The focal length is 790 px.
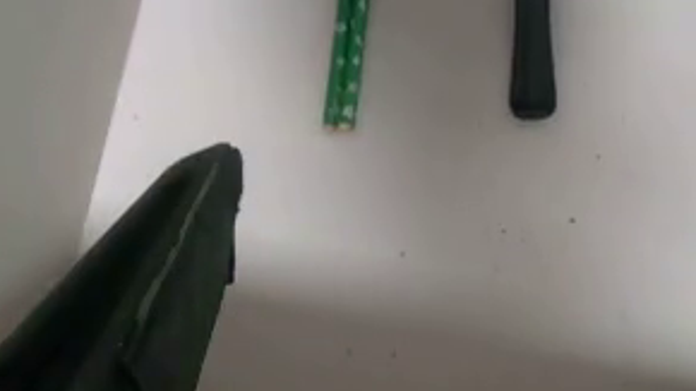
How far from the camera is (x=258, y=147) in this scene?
14.50 inches

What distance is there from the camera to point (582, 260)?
34.8cm

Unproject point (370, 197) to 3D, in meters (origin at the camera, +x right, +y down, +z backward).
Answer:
(0.011, 0.001, -0.361)

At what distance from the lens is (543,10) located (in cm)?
34.7

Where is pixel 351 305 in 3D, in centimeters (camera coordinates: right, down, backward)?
(0.3, 4.9, -35.5)

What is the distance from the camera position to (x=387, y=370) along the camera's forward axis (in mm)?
348

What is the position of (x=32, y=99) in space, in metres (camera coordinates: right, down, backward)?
(-0.115, -0.036, -0.314)

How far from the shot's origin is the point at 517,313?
1.136 ft

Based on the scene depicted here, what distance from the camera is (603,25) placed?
0.358 m

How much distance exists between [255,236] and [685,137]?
20.4 cm

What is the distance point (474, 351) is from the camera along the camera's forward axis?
0.345 metres

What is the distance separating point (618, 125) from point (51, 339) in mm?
314

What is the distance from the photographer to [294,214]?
1.193ft

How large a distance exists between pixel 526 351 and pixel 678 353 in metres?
0.069

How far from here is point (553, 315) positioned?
34.5 cm

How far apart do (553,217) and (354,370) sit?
4.44 inches

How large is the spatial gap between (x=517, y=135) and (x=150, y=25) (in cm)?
17.4

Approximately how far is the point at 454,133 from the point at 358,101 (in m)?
0.046

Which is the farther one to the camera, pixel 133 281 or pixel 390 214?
pixel 390 214

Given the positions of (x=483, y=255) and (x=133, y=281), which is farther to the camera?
(x=483, y=255)
